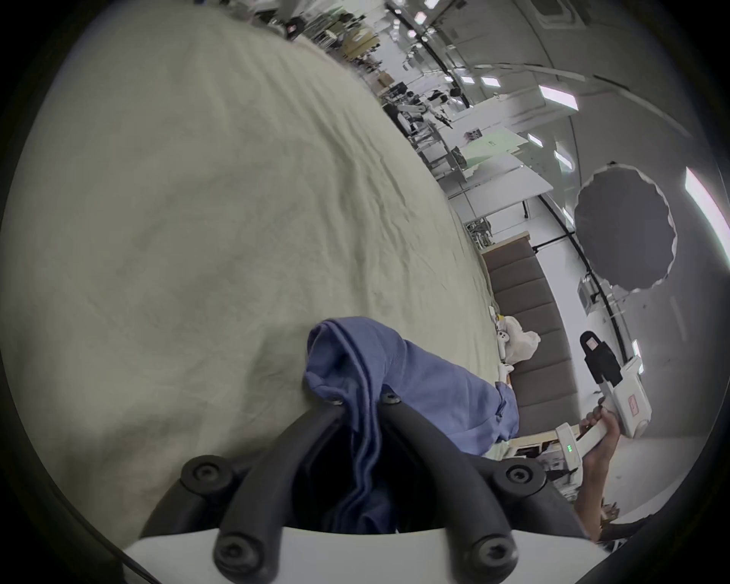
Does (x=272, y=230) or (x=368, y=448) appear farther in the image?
(x=272, y=230)

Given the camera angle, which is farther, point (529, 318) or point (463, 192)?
point (463, 192)

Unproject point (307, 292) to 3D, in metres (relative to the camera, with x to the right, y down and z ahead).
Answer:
(-0.032, 0.000, 0.114)

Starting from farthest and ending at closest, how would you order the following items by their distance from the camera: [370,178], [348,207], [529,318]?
[529,318] > [370,178] > [348,207]

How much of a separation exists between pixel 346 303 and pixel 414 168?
1.862 feet

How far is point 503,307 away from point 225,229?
4.103 ft

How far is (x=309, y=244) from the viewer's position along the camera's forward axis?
0.415 feet

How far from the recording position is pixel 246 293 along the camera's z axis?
0.09 metres

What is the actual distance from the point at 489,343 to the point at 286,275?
2.254 feet

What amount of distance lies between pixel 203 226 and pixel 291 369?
0.250 feet

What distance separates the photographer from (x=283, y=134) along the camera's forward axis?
13.4 cm

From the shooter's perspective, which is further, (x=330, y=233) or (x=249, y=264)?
(x=330, y=233)

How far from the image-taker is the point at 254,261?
0.303 ft

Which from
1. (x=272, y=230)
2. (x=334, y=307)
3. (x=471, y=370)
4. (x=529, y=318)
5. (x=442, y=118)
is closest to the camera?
(x=272, y=230)

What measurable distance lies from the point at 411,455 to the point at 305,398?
0.182 feet

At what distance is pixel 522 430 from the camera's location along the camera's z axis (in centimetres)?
67.3

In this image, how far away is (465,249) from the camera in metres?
0.78

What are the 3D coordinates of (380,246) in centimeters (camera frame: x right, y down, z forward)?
(1.5, -4.4, 20.4)

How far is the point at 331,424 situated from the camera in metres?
0.07

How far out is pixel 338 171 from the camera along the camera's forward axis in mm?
187

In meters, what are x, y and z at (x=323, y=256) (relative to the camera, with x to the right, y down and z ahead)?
(-0.027, -0.023, 0.134)

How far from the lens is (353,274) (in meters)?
0.15

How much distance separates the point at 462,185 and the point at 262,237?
3.98 m
